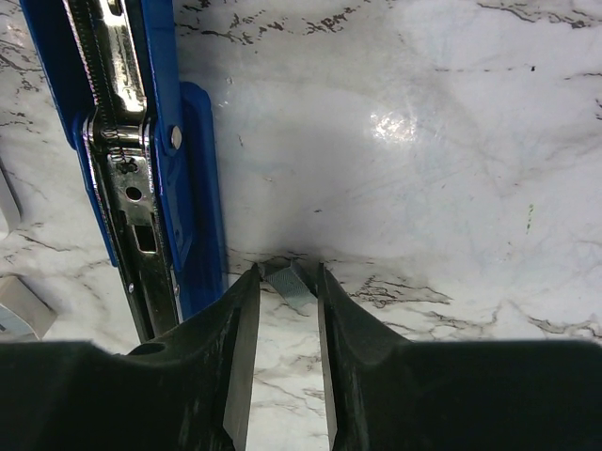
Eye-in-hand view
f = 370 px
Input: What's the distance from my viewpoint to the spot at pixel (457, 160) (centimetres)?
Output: 11.8 centimetres.
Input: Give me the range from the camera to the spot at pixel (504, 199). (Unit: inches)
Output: 5.0 inches.
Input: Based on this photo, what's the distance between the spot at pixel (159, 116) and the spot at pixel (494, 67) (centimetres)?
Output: 8.8 centimetres.
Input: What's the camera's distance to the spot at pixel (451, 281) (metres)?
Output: 0.152 metres.
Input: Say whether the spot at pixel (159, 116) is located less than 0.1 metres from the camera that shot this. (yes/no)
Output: Yes.
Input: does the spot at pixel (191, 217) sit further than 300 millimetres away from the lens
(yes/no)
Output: No.
